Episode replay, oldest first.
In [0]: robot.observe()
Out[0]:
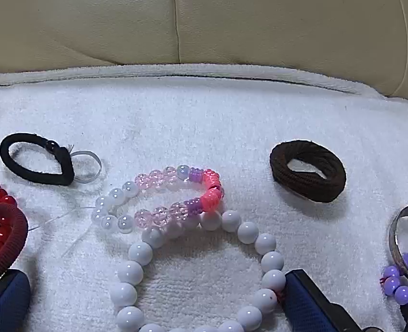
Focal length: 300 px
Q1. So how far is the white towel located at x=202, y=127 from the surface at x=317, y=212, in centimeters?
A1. 8.7 cm

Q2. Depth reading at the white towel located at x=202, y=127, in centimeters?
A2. 18.7 cm

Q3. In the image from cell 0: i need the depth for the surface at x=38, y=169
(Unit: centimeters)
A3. 14.4 cm

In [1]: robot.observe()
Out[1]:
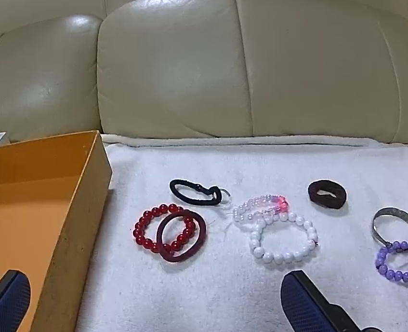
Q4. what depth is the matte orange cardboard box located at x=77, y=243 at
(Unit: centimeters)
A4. 22.4 cm

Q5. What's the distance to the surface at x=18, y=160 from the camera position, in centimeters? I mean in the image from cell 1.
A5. 32.7 cm

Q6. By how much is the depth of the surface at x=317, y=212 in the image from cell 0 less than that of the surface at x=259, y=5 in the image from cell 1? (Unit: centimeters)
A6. 28.8 cm

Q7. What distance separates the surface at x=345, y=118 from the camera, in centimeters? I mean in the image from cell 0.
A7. 22.4 cm

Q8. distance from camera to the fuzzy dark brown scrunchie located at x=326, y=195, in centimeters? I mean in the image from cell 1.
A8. 30.2 cm

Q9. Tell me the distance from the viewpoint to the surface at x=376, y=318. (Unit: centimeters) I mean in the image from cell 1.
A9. 19.5 cm

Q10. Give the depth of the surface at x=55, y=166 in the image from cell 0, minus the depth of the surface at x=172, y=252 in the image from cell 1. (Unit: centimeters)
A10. -10.9 cm

